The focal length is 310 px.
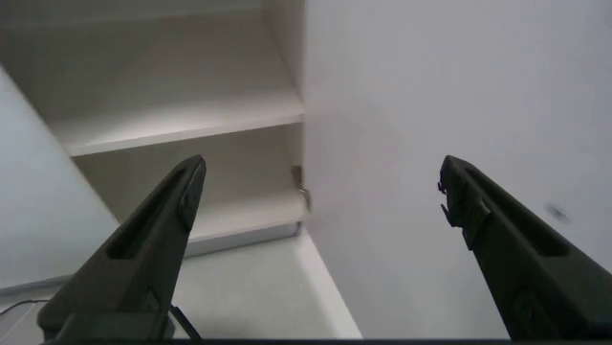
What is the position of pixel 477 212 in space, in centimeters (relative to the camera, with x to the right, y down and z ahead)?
(5.3, 1.2, 9.5)

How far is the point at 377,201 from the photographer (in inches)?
14.12

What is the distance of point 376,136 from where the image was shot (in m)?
0.323

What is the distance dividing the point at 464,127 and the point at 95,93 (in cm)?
56.3

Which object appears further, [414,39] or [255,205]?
[255,205]

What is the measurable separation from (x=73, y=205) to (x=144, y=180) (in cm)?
17.5

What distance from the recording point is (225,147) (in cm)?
77.0

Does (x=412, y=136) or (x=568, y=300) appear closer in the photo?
(x=568, y=300)

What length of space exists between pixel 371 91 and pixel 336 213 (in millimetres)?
249

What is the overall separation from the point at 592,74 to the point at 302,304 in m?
0.640

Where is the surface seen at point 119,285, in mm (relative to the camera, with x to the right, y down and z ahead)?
(-39, 24, 66)

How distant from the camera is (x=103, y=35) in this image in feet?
2.076

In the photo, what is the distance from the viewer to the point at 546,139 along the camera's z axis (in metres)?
0.155

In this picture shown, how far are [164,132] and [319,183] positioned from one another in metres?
0.262

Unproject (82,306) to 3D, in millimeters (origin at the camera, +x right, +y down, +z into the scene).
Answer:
(-44, 26, 61)

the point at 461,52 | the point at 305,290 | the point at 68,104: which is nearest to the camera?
the point at 461,52

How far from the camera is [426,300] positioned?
1.030 ft

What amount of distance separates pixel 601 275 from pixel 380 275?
0.357m

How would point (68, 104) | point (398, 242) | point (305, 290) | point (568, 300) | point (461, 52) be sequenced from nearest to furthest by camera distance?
1. point (568, 300)
2. point (461, 52)
3. point (398, 242)
4. point (68, 104)
5. point (305, 290)

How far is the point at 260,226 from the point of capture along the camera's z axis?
67.0 centimetres

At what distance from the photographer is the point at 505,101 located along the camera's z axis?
0.172m

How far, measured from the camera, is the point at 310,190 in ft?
2.024

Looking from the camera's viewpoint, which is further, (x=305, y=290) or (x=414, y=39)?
(x=305, y=290)
